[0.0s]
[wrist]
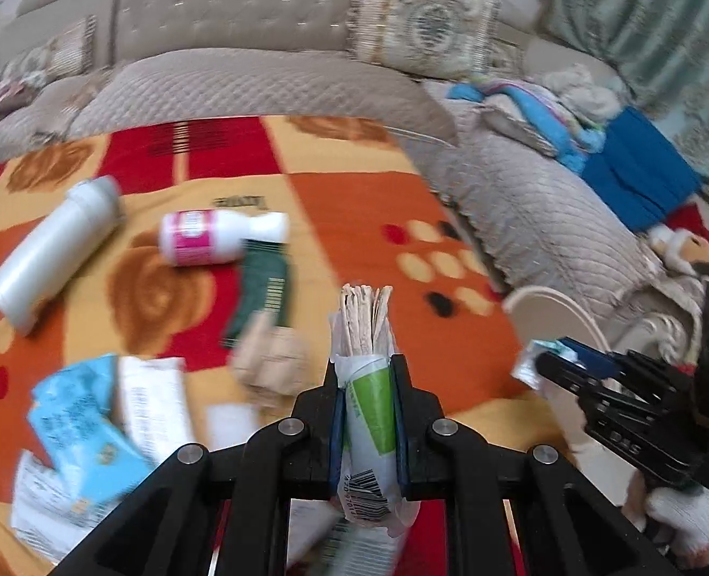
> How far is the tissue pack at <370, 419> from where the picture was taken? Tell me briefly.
Approximately 3.6 inches.
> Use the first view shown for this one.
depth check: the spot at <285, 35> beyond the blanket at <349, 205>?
yes
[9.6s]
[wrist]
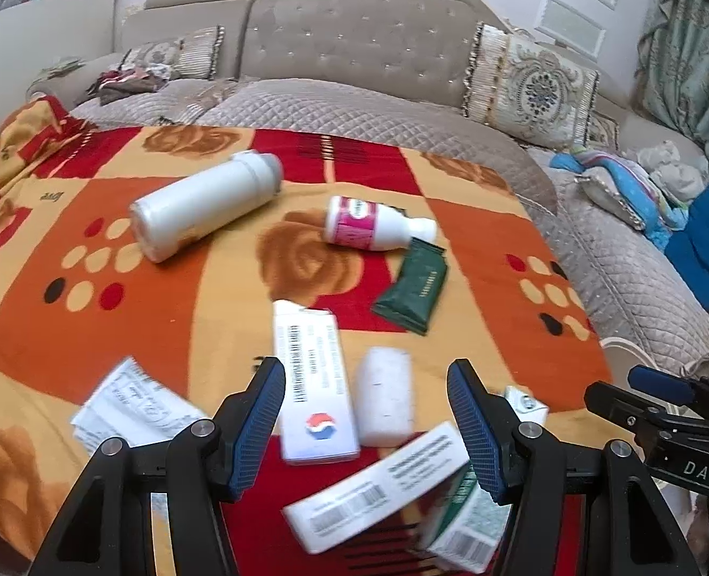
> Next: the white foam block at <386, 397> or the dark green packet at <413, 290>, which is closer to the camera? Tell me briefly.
The white foam block, it seems.
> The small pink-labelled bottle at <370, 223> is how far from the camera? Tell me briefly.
Around 12.2 inches.
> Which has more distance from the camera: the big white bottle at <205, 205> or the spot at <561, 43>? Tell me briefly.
The spot at <561, 43> sits farther back.
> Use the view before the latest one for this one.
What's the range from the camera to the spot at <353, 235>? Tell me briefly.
Depth: 13.5 inches.
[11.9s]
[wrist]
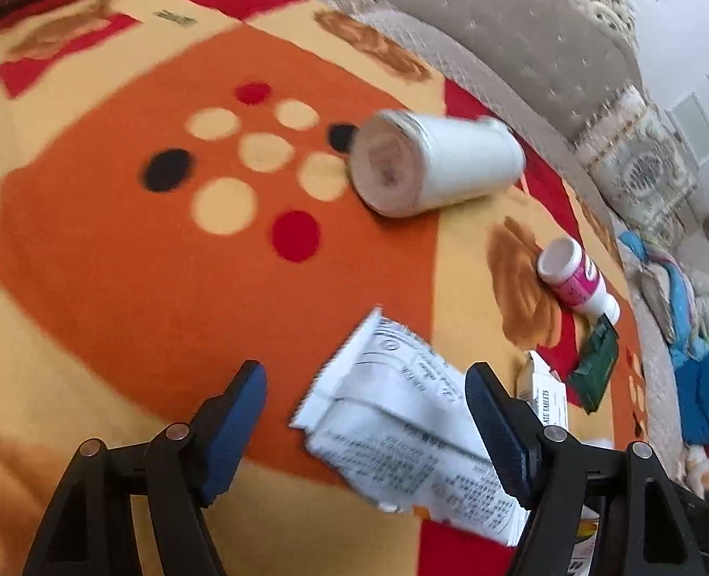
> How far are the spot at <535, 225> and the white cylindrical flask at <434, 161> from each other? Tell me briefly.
I'd say 8.6 inches.
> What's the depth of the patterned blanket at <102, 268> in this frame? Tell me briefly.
It's about 4.5 inches away.
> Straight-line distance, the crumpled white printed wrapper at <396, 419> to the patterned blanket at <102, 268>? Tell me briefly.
5.7 inches or so.
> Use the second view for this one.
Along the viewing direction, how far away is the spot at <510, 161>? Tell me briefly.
I'd say 40.9 inches.
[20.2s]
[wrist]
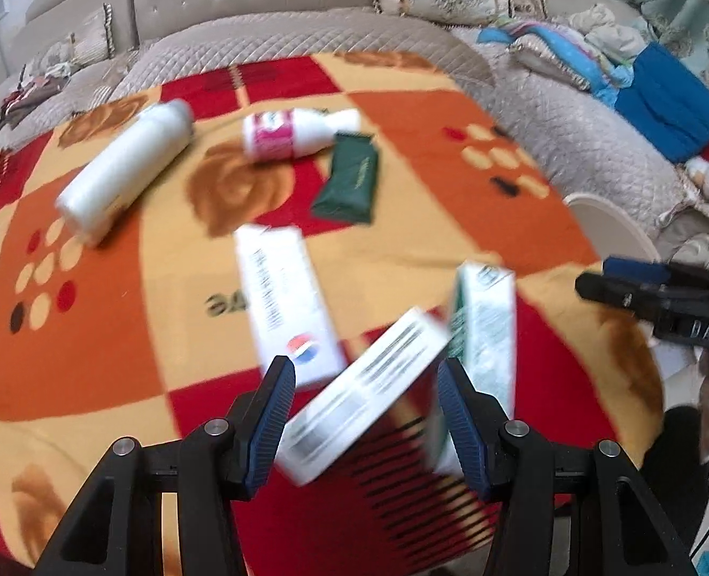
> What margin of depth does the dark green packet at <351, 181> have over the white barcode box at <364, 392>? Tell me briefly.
Just about 4.6 inches.
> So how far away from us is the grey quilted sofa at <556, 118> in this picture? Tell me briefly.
That's 30.8 inches.
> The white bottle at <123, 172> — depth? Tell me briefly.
Approximately 9.1 inches.
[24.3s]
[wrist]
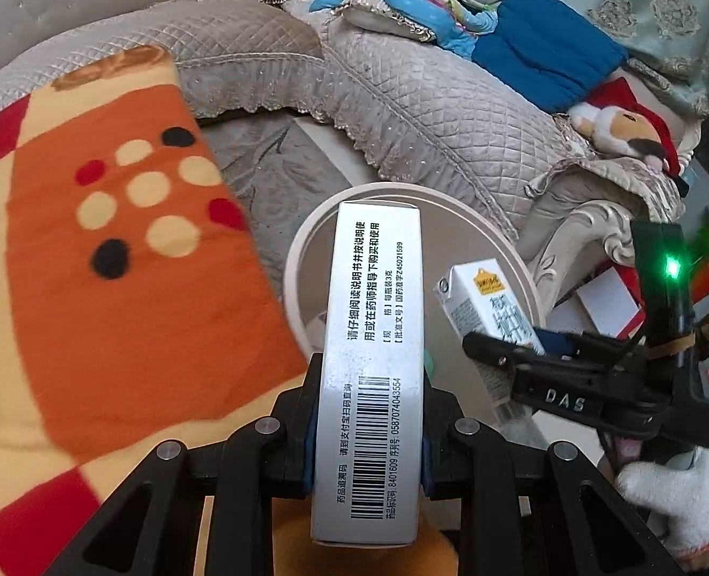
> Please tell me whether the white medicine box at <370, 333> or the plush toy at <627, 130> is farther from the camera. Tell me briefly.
The more distant is the plush toy.
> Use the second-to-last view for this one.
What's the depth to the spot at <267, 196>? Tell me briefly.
Close to 10.9 inches.
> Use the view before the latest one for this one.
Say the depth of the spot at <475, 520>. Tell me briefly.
The spot at <475, 520> sits about 6.0 inches away.
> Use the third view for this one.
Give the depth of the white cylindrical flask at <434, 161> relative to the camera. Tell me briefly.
That's 6.3 inches.
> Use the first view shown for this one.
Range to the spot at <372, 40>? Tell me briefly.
It's about 43.4 inches away.
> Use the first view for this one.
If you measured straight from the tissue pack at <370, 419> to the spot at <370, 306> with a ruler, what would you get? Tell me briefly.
About 1.7 inches, straight-line.
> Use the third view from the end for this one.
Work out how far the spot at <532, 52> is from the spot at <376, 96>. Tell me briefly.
My estimate is 51.4 inches.
